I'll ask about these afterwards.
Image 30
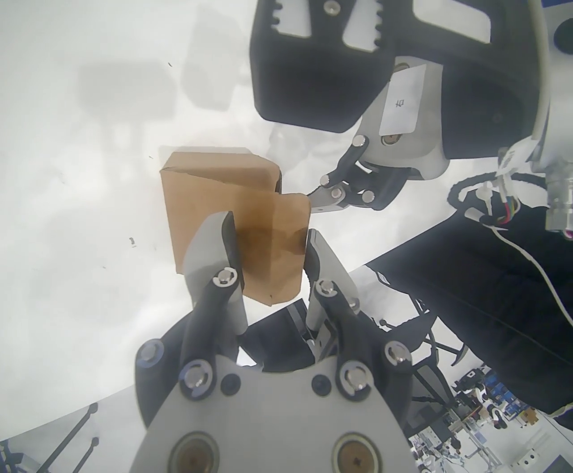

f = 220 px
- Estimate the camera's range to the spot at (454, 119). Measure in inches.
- 3.9 inches
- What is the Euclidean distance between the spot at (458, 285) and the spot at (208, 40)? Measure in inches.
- 26.3 inches
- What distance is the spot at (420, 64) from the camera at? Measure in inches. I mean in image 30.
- 4.2 inches
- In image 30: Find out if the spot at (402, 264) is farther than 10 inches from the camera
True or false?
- true
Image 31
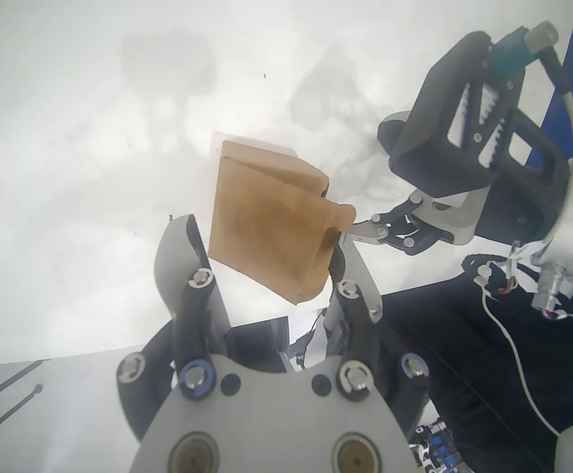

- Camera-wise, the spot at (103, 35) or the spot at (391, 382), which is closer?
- the spot at (391, 382)
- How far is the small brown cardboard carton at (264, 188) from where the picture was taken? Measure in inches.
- 5.1 inches
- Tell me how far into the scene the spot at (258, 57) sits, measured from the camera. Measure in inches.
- 6.9 inches
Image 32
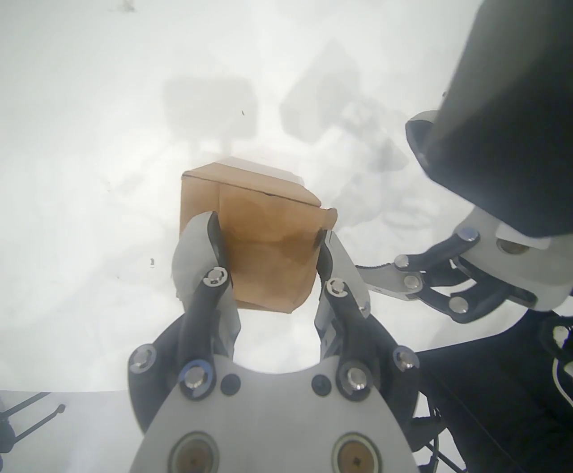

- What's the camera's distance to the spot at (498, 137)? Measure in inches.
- 1.2 inches
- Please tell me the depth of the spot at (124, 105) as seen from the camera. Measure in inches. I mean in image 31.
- 6.8 inches
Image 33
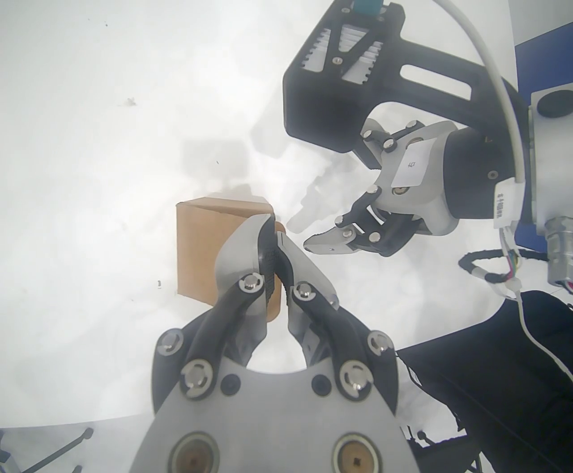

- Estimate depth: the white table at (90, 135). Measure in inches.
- 8.6 inches
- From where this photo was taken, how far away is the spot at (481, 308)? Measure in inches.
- 13.3 inches
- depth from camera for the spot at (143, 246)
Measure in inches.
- 10.1 inches
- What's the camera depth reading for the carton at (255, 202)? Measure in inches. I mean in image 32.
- 4.8 inches
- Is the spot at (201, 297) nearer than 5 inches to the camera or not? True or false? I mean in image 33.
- false
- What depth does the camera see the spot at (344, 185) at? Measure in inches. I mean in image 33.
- 10.3 inches
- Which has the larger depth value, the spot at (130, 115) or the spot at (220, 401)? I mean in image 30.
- the spot at (130, 115)
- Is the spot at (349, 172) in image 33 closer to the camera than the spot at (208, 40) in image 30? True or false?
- false
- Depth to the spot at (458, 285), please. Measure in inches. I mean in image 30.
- 20.0 inches
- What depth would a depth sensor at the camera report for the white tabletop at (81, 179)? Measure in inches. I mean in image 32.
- 7.0 inches
